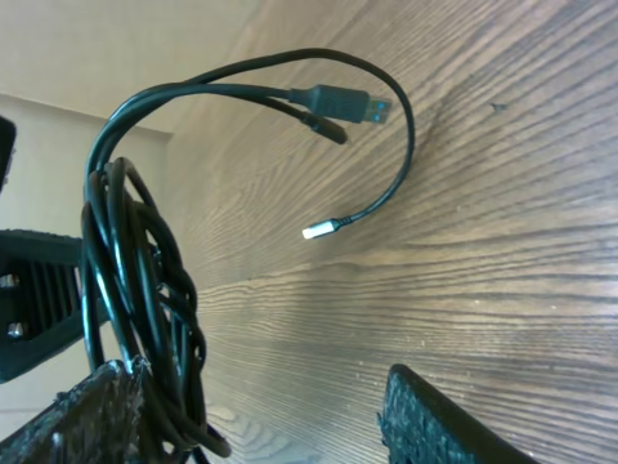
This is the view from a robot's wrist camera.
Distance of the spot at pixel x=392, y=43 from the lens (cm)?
Around 33.1 centimetres.
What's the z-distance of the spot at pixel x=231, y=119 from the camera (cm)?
Around 62.5 centimetres.
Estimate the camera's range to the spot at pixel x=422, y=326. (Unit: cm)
Around 27.9 centimetres.
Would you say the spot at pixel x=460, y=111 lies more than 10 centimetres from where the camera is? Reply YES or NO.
YES.
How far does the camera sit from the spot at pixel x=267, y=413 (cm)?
Around 44.0 centimetres.
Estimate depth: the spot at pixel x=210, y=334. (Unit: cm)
Around 60.9 centimetres.
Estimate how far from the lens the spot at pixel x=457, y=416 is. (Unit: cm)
Around 7.1 centimetres.
